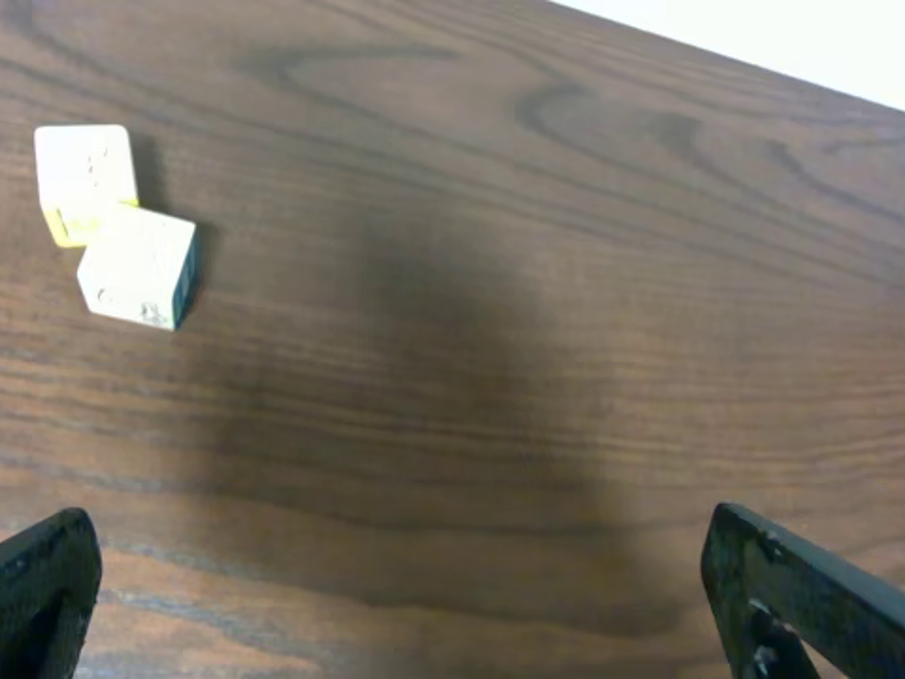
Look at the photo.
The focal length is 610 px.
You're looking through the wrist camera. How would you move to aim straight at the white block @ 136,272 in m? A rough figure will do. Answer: 0.08m to the left, 0.01m up.
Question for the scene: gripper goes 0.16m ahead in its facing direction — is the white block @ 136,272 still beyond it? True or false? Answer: False.
